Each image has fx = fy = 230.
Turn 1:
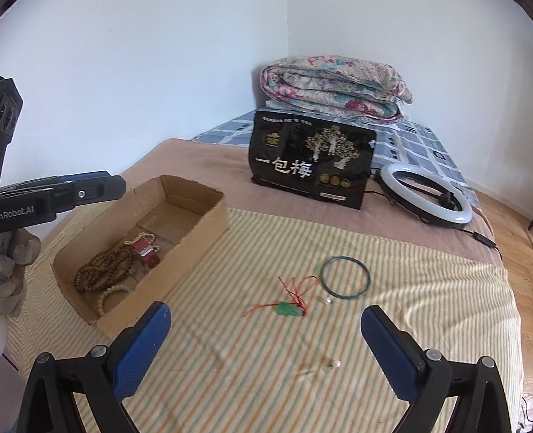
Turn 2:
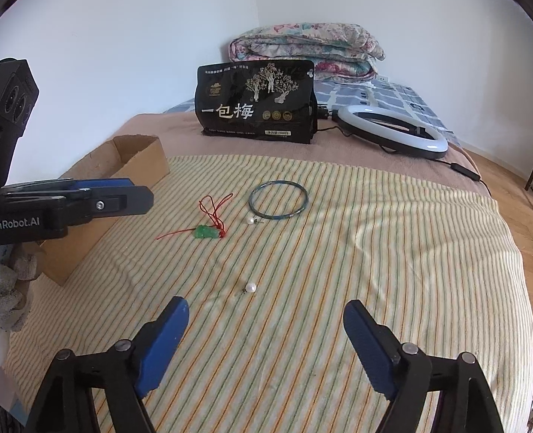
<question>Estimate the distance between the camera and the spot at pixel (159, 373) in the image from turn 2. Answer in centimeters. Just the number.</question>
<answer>6.2</answer>
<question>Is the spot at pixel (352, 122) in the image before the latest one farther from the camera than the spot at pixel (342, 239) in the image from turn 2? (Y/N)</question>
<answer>Y</answer>
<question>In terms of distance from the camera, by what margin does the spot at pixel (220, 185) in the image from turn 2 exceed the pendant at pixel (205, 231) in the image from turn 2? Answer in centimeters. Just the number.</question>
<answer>6.5</answer>
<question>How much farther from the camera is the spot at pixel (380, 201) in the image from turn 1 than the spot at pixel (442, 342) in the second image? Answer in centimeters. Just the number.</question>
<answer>30.4</answer>
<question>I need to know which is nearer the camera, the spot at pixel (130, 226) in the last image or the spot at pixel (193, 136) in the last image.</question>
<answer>spot at pixel (130, 226) in the last image</answer>
